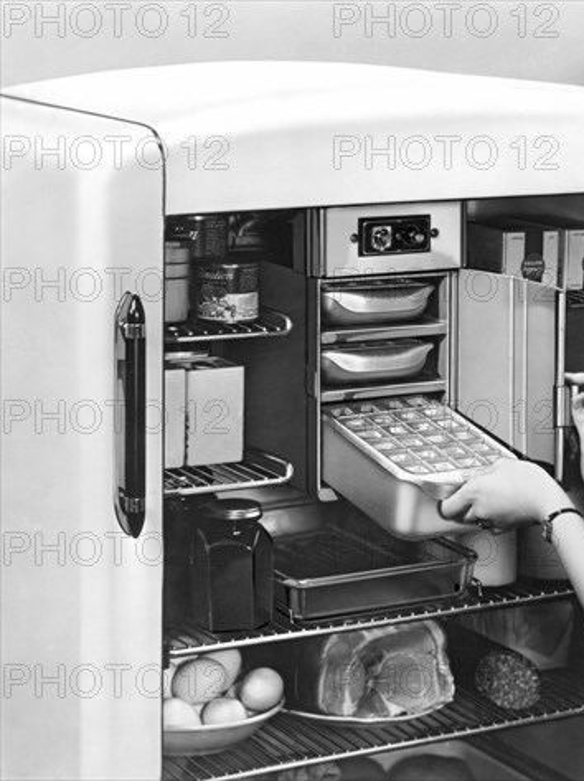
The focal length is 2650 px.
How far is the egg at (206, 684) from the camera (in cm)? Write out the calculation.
Edge pixels: (171, 679), (233, 679)
Actual span: about 6.3 cm
Span in pixels = 233 - 171 = 62 px
Depth = focal length * actual span / span in pixels = 2650 * 6.3 / 62 = 269.3 cm
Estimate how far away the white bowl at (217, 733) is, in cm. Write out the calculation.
Edge pixels: (162, 736), (280, 711)
Actual span: about 12.1 cm
Span in pixels = sqrt((280 - 162)^2 + (736 - 711)^2) = 121 px
Depth = focal length * actual span / span in pixels = 2650 * 12.1 / 121 = 265.0 cm
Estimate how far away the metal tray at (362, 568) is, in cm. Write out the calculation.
Edge pixels: (275, 579), (475, 554)
Actual span: about 20.8 cm
Span in pixels = sqrt((475 - 275)^2 + (579 - 554)^2) = 202 px
Depth = focal length * actual span / span in pixels = 2650 * 20.8 / 202 = 272.9 cm
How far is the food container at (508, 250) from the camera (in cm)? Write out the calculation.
Edge pixels: (465, 246), (562, 258)
Actual span: about 10.0 cm
Span in pixels = sqrt((562 - 465)^2 + (258 - 246)^2) = 98 px
Depth = focal length * actual span / span in pixels = 2650 * 10.0 / 98 = 270.4 cm
